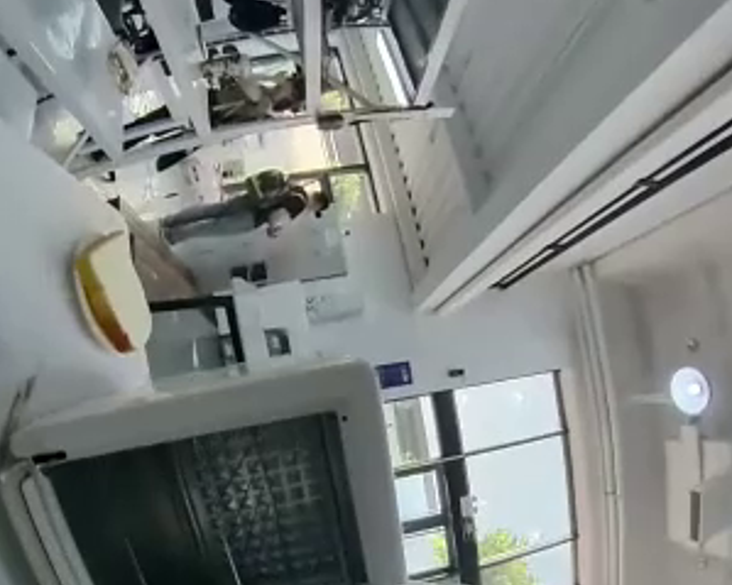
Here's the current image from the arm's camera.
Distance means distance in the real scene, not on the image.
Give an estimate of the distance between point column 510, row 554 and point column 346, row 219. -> 4.80 meters
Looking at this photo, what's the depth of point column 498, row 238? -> 2.77 meters
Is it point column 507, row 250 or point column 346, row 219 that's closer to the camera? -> Point column 507, row 250
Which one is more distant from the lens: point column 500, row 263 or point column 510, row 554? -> Point column 510, row 554
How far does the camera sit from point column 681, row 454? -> 3.31 meters
